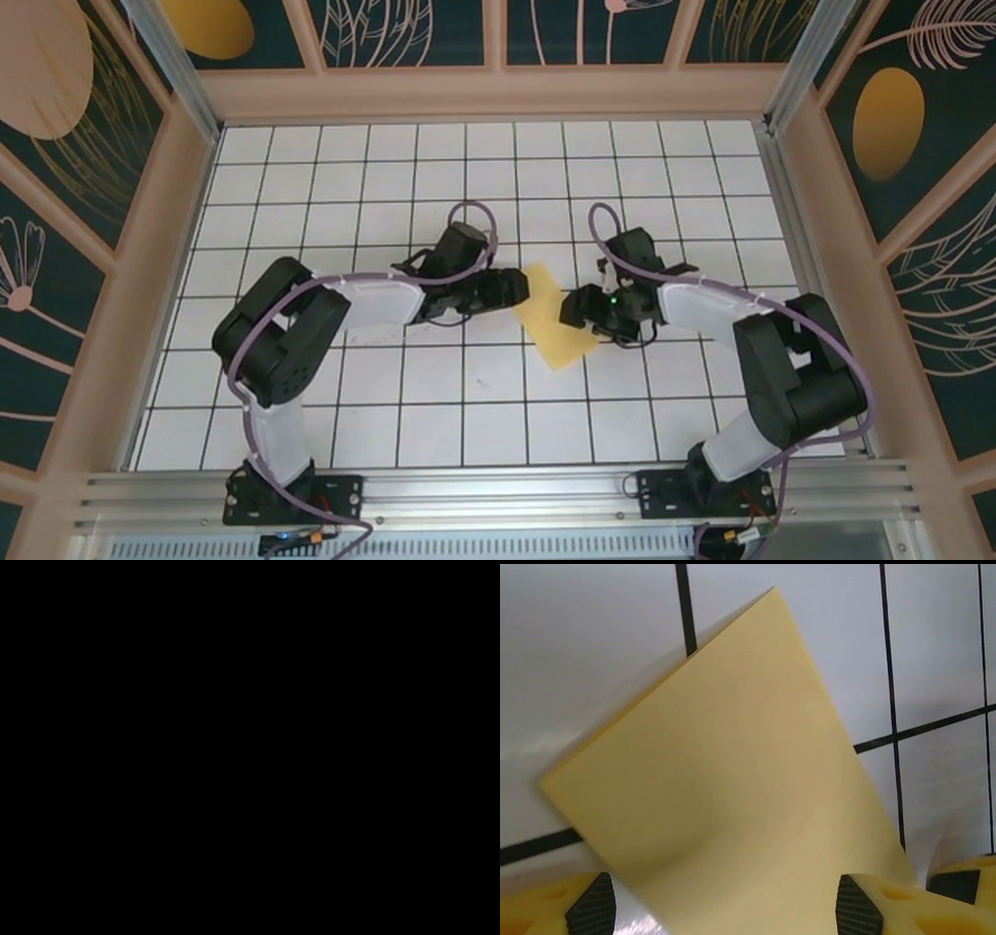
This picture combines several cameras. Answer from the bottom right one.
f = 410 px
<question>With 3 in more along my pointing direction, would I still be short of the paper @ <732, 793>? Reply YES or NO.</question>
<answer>NO.</answer>
